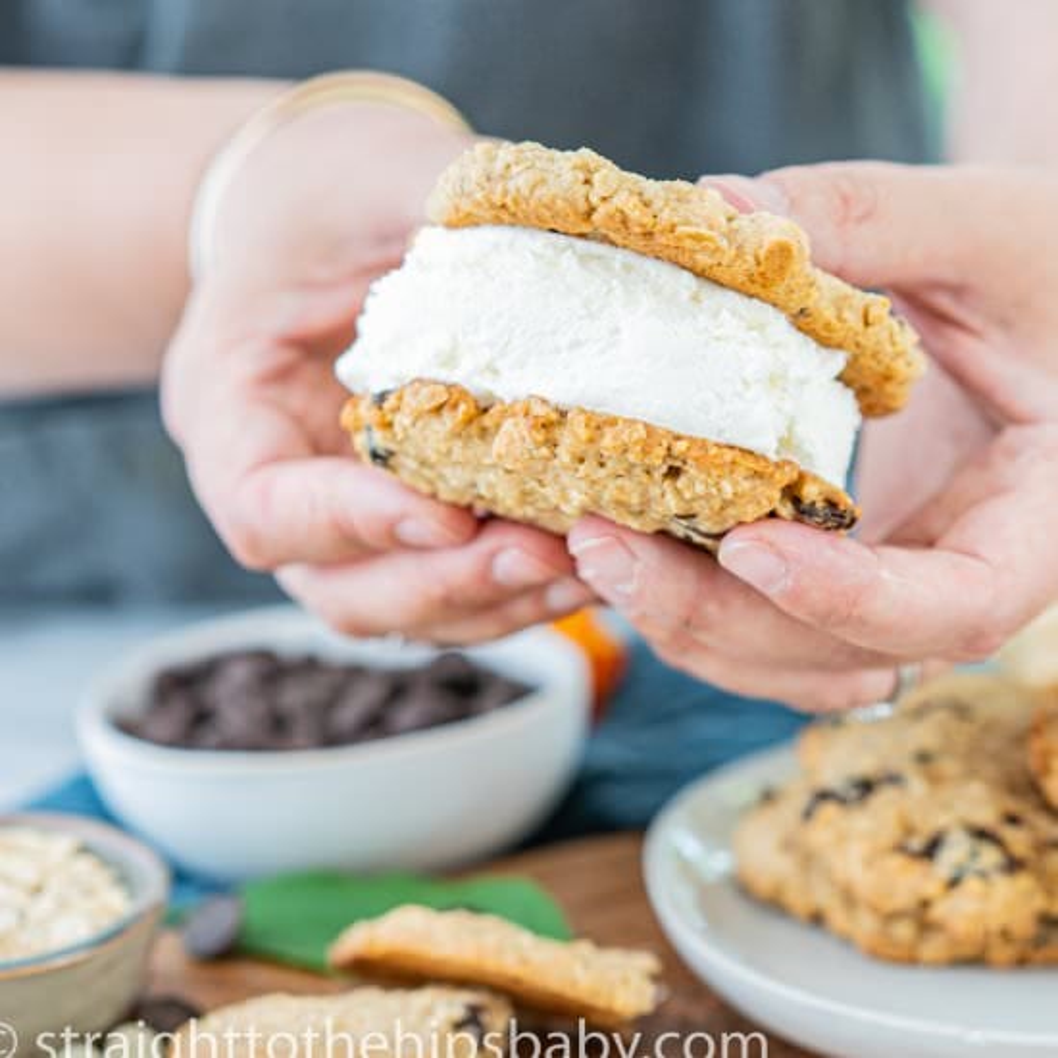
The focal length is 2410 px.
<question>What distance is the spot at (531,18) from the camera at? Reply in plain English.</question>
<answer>In this image, the depth of the spot at (531,18) is roughly 63.1 centimeters.</answer>
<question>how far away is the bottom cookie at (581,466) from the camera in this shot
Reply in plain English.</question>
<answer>The bottom cookie at (581,466) sits 41.5 centimeters from the camera.</answer>
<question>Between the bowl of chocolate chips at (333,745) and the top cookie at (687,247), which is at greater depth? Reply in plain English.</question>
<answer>Out of the bowl of chocolate chips at (333,745) and the top cookie at (687,247), the one further from the camera is the bowl of chocolate chips.</answer>
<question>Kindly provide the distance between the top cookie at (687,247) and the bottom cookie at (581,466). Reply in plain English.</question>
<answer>The distance separating the top cookie at (687,247) and the bottom cookie at (581,466) is roughly 4.3 centimeters.</answer>
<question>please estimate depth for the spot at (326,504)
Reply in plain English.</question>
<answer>The spot at (326,504) lies at roughly 49.0 centimeters from the camera.</answer>
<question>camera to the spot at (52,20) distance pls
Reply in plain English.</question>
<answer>In camera coordinates, the spot at (52,20) has a depth of 71.1 centimeters.</answer>
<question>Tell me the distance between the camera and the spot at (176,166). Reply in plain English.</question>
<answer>In camera coordinates, the spot at (176,166) has a depth of 64.1 centimeters.</answer>
